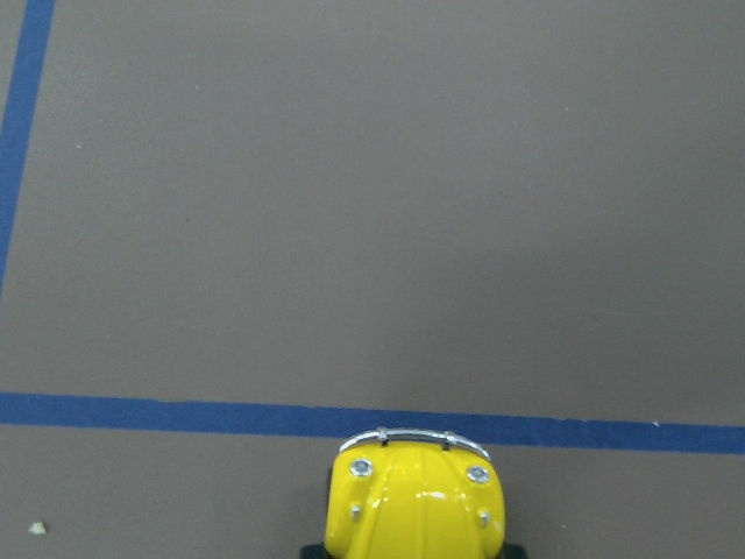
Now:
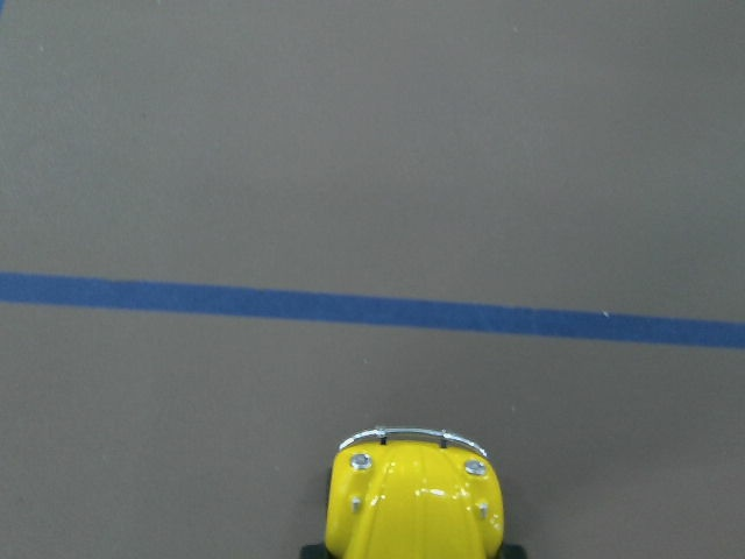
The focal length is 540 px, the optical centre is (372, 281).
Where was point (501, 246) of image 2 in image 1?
[551, 351]
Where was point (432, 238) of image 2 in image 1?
[482, 344]
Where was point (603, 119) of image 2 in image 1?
[657, 207]
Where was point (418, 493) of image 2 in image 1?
moved
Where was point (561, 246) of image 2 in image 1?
[612, 349]
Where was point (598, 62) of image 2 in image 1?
[654, 143]
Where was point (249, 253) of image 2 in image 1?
[300, 366]
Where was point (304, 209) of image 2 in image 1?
[353, 317]
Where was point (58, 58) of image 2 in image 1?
[97, 158]
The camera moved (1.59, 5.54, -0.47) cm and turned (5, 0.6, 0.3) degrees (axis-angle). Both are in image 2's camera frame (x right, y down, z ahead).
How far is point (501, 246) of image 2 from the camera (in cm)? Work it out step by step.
In image 1: (551, 351)
Lens distortion: small
Corrected for the turn = (551, 351) rotated by (-5, -0.6, -0.3) degrees = (548, 398)
Disparity in y = 398 - 246 = 152 px
Pixels from centre = 398 - 281 = 117 px
Depth = (focal length * move down - pixels from centre * move ahead) / disparity = (540 * 5.54 - 117 * (-0.47)) / 152 = (2991.6 - (-54.99)) / 152 = 3046.59 / 152 = 20.0 cm
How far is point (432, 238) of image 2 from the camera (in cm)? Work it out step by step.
In image 1: (482, 344)
Lens distortion: small
Corrected for the turn = (482, 344) rotated by (-5, -0.6, -0.3) degrees = (478, 392)
Disparity in y = 392 - 238 = 154 px
Pixels from centre = 392 - 281 = 111 px
Depth = (focal length * move down - pixels from centre * move ahead) / disparity = (540 * 5.54 - 111 * (-0.47)) / 154 = (2991.6 - (-52.17)) / 154 = 3043.77 / 154 = 19.8 cm
